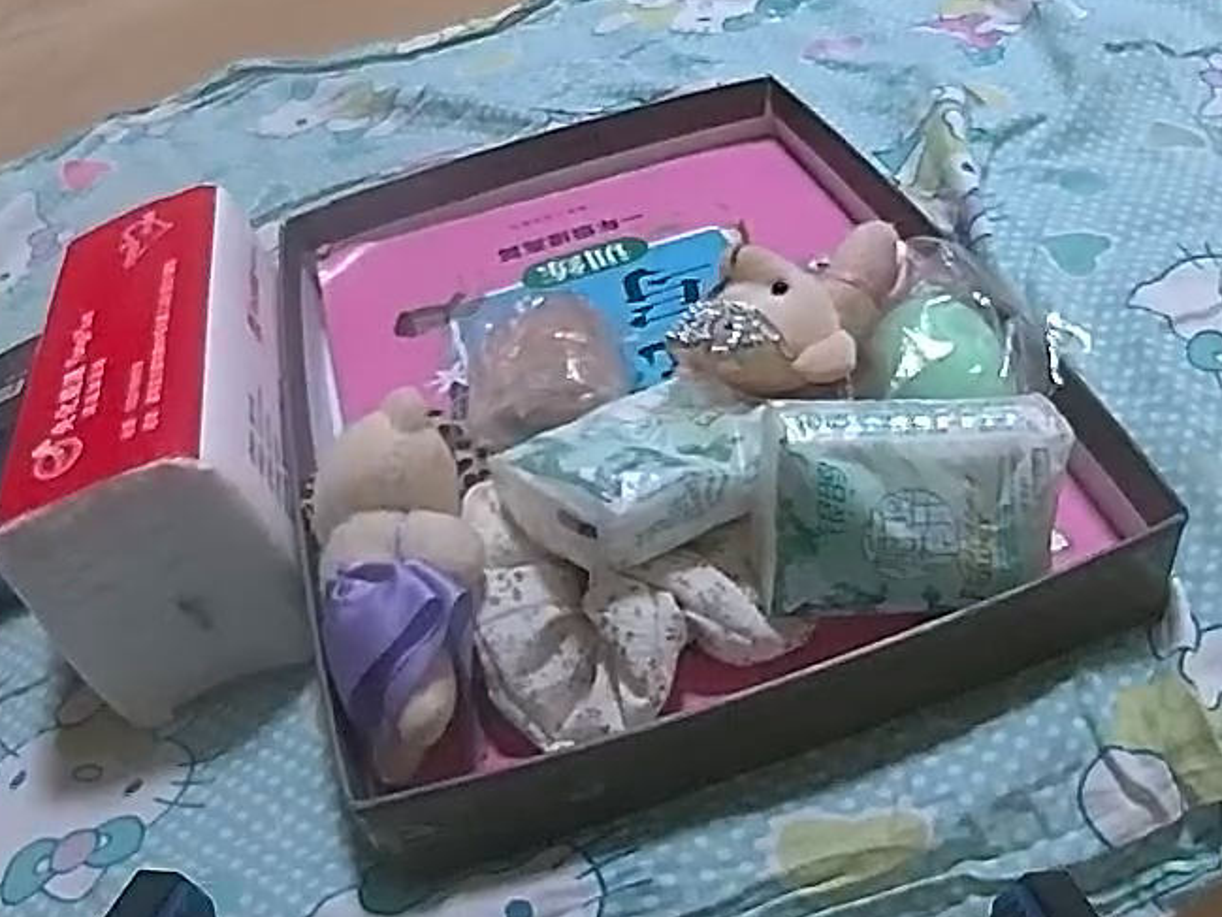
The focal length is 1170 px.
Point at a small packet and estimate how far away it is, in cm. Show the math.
Pixel: (891, 503)
Endpoints: (912, 402), (919, 611)
Size in pixels = √((919 − 912)² + (611 − 402)²) = 209 px
True size ≈ 5.2 cm
Depth = focal length × true size / size in pixels = 1170 × 5.2 / 209 = 29.1 cm
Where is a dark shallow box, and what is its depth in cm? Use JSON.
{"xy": [471, 818], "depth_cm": 27.5}
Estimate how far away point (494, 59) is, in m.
0.634
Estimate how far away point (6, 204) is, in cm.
65.1
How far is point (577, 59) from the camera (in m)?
0.612
